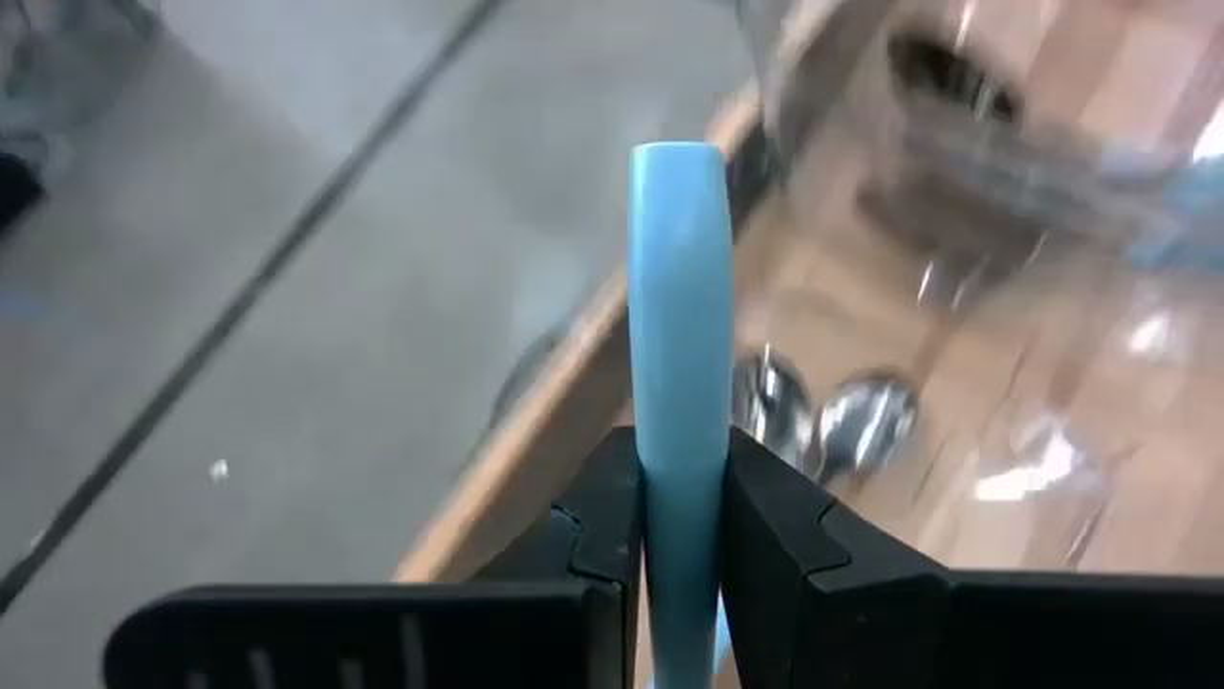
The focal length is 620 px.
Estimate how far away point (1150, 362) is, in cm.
20.7
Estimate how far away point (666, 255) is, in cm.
8.1
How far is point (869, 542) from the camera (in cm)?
6.6
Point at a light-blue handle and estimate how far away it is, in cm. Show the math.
Position in the image: (681, 280)
Opposite edges: (635, 416), (729, 416)
Size in pixels = 729 - 635 = 94 px
Real size ≈ 1.3 cm
Depth = focal length · real size / size in pixels = 620 · 1.3 / 94 = 8.6 cm
